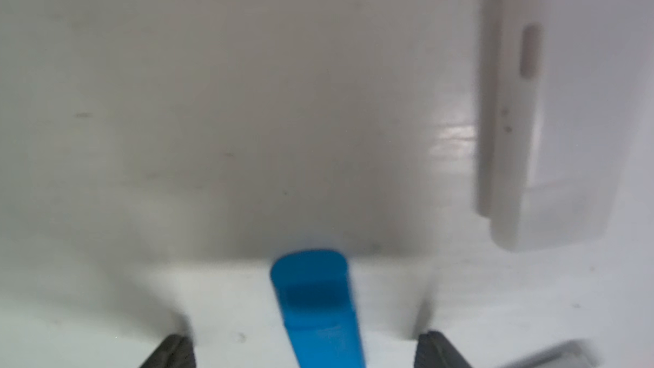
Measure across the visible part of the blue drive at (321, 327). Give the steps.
True size: about 1.6 cm
Edge pixels: (287, 334), (358, 321)
Apparent size = sqrt((358 - 287)^2 + (334 - 321)^2) = 72 px
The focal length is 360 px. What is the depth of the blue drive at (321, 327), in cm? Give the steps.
Distance from the camera = focal length * true size / apparent size = 360 * 1.6 / 72 = 8.0 cm
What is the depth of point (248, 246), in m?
0.08
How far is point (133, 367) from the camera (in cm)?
10.5
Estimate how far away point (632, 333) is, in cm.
9.9
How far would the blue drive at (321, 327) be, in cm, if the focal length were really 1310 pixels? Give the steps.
Distance from the camera = focal length * true size / apparent size = 1310 * 1.6 / 72 = 29.1 cm
